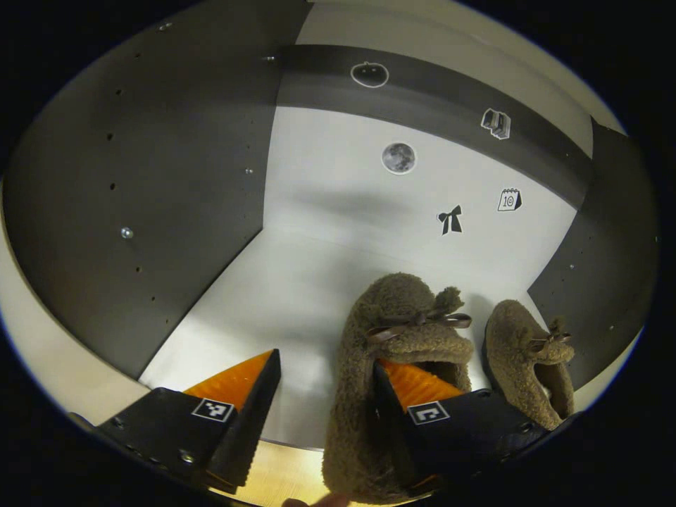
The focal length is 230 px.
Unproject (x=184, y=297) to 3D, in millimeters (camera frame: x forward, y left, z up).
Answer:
(160, 134, -43)

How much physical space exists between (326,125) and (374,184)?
0.104 metres

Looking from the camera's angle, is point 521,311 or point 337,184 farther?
point 337,184

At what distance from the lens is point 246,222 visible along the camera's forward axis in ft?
0.854

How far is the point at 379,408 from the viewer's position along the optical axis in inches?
3.58

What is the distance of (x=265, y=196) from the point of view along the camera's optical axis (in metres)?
0.307

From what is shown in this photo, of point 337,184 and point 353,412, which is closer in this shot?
point 353,412

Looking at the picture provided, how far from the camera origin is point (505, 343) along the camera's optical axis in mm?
151

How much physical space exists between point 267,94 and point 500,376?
1.301ft

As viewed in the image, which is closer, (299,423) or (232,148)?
(299,423)

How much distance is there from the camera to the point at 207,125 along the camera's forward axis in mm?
119

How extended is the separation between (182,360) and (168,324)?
0.035m

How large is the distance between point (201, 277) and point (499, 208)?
15.00 inches

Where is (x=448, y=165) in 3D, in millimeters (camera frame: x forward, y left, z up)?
(237, -139, 124)

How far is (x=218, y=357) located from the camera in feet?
0.478

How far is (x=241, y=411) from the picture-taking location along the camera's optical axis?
65mm

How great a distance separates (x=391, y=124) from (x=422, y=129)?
0.122ft

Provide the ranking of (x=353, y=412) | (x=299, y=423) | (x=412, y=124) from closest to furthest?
(x=353, y=412), (x=299, y=423), (x=412, y=124)

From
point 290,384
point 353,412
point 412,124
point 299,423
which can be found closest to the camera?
point 353,412

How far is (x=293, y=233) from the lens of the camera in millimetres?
346

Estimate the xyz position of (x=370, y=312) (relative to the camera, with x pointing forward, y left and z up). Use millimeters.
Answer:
(139, -21, -43)

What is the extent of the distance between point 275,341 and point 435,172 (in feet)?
0.908

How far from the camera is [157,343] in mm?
121
